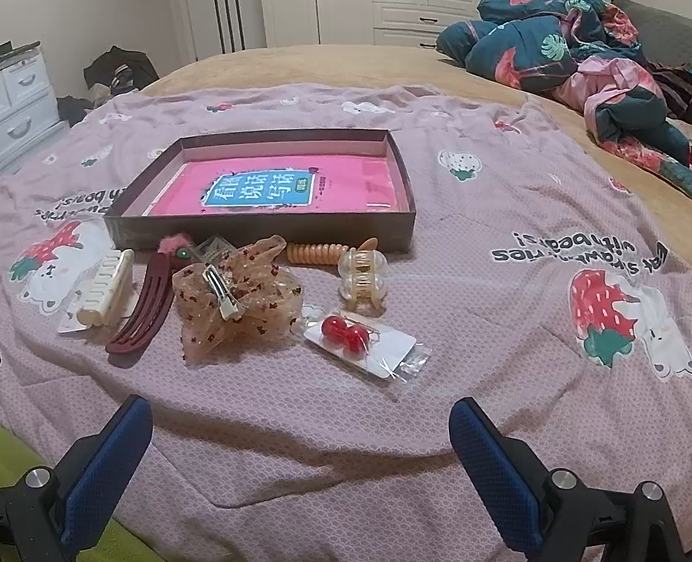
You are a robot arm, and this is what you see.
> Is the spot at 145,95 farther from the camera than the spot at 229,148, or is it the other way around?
The spot at 145,95.
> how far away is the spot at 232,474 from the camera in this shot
About 18.2 cm.
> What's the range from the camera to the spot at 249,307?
About 23.2 cm.
